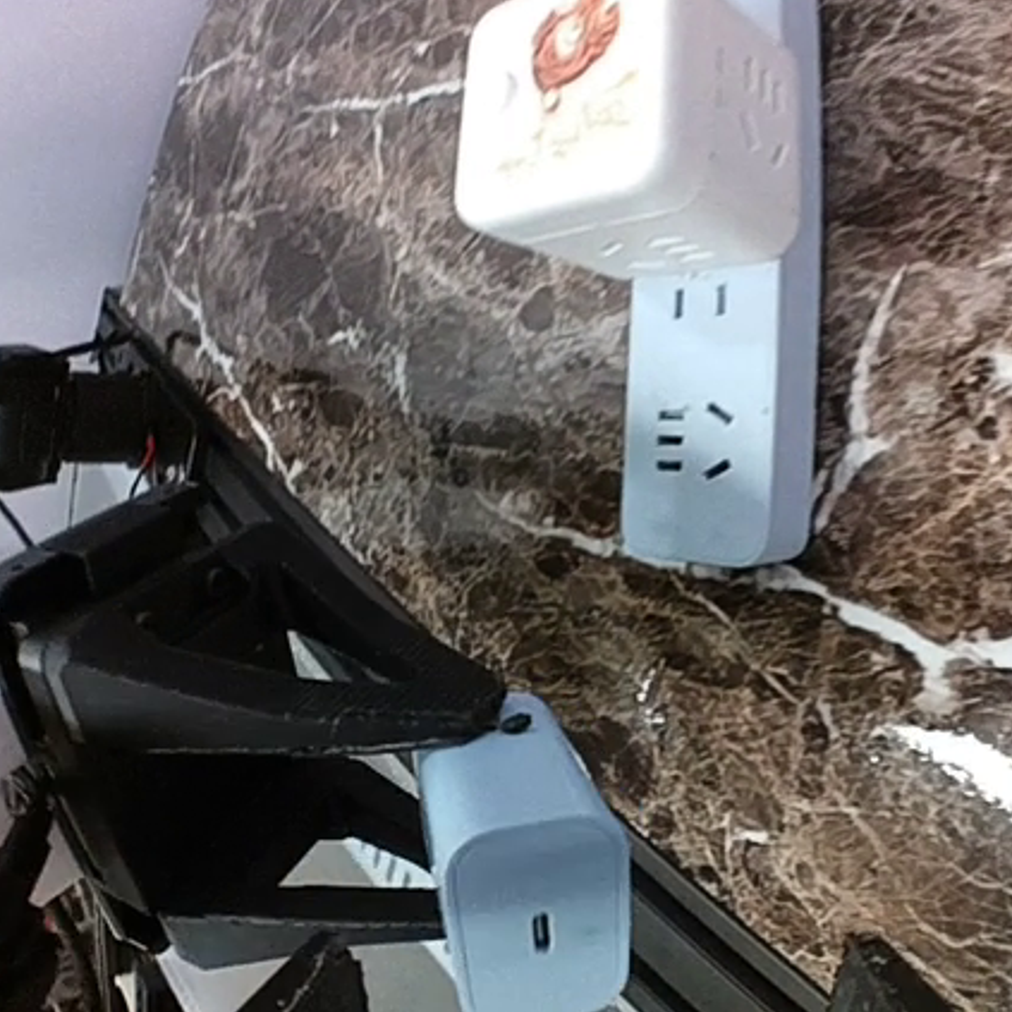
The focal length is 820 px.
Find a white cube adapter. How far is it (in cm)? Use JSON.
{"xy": [527, 843], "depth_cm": 10.6}
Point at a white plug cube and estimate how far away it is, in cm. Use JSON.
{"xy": [632, 113], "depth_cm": 13.2}
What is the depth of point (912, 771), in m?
0.19
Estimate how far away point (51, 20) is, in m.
0.45
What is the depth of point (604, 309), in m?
0.25
